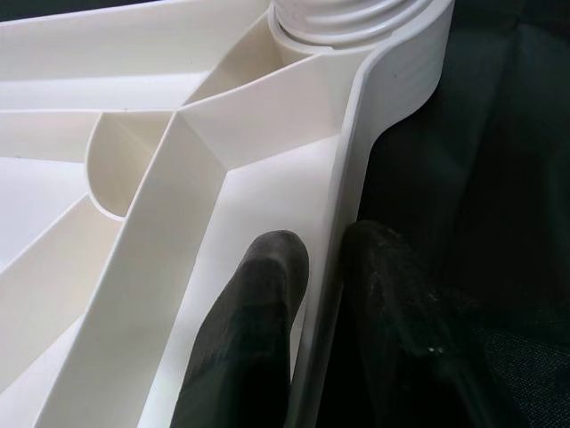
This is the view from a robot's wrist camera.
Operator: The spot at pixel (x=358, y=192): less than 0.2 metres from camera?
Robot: Yes
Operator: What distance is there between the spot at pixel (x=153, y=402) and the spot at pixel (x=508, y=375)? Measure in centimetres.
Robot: Around 11 centimetres
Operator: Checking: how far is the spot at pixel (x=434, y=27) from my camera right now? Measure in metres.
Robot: Around 0.10 metres
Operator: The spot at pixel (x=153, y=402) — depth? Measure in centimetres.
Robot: Around 12 centimetres
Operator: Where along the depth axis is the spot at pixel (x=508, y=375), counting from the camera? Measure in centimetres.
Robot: Around 9 centimetres
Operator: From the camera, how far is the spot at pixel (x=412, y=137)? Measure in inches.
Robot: Around 5 inches
